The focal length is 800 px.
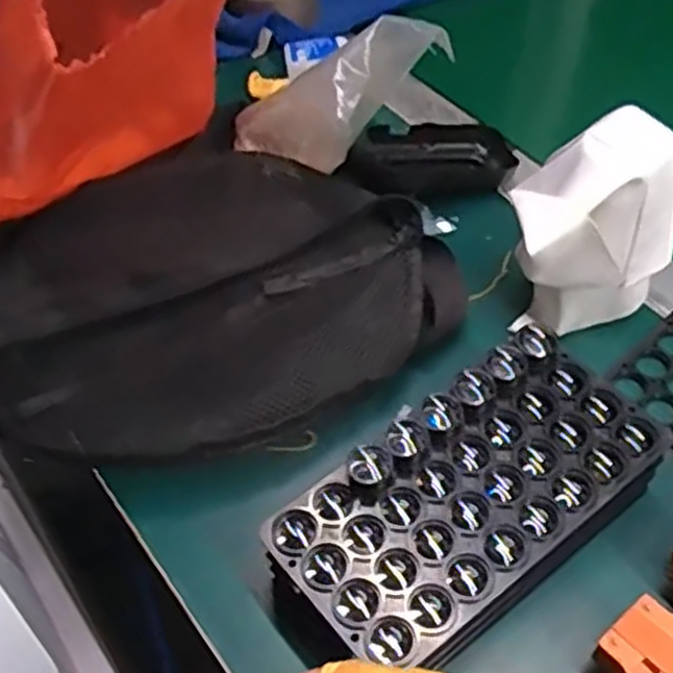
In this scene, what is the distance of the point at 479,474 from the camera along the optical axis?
1.316 feet

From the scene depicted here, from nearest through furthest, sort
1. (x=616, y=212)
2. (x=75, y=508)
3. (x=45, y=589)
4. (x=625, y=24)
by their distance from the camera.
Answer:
1. (x=616, y=212)
2. (x=45, y=589)
3. (x=625, y=24)
4. (x=75, y=508)

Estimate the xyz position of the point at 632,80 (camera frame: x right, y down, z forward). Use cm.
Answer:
(32.9, -28.0, 92.1)

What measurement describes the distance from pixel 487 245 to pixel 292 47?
26.6cm

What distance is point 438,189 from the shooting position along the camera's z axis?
602mm

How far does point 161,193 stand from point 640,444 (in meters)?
0.34

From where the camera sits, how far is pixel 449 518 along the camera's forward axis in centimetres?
38.7

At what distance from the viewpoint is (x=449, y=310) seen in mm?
513

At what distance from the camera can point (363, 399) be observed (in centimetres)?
47.6

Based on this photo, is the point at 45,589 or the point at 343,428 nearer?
the point at 343,428

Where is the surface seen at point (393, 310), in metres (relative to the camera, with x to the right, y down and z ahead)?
(0.036, -0.015, 0.508)

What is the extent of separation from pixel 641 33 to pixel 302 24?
0.41m

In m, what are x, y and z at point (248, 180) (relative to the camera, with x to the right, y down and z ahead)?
(-0.059, -0.103, 0.558)

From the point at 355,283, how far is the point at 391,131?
0.466ft

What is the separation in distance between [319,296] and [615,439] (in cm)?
19.9

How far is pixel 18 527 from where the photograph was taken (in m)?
0.74

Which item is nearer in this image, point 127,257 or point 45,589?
point 127,257

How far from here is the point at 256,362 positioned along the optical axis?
1.613ft

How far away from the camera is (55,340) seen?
50.2 cm

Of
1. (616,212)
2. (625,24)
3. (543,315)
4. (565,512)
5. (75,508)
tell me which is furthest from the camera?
(75,508)

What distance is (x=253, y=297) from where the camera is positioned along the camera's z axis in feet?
1.69

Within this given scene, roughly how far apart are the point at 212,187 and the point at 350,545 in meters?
0.28

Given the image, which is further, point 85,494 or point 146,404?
point 85,494
